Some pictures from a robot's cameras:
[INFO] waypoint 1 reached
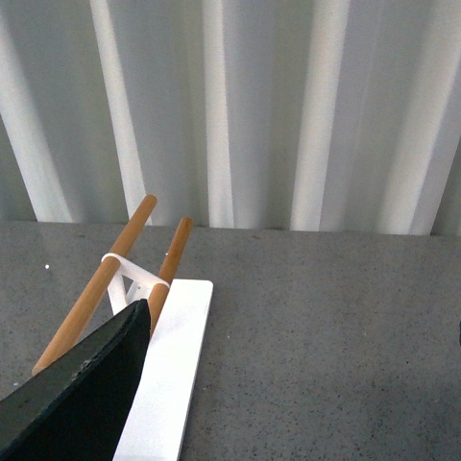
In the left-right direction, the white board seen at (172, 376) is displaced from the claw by 10.5cm to the left.
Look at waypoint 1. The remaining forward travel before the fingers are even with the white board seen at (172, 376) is 19.0cm.
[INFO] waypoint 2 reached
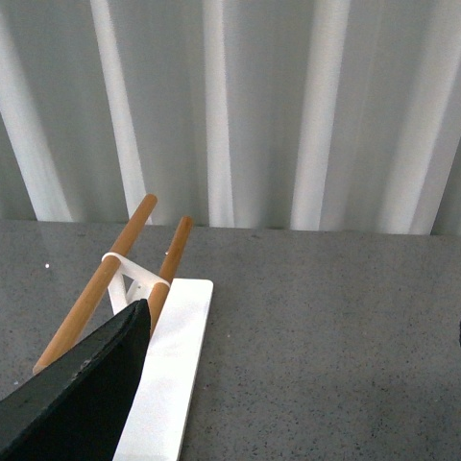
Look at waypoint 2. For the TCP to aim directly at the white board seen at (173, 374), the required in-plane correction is 10.5cm to the left and 25.0cm down.
